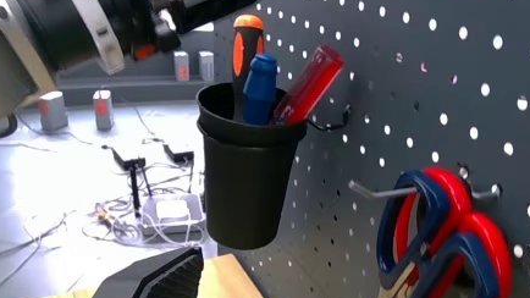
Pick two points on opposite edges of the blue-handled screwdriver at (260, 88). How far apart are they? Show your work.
Real size ≈ 2.1 cm
Opposite edges: (245, 87), (275, 90)
Size in the image = sqrt((275 - 245)^2 + (90 - 87)^2) = 30 px
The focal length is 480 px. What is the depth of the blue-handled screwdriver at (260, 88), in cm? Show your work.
Distance = focal length * real size / size in the image = 480 * 2.1 / 30 = 33.6 cm
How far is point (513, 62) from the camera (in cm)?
22.2
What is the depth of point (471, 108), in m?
0.249
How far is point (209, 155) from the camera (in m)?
0.352
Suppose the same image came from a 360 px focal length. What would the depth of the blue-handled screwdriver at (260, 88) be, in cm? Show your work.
Distance = focal length * real size / size in the image = 360 * 2.1 / 30 = 25.2 cm
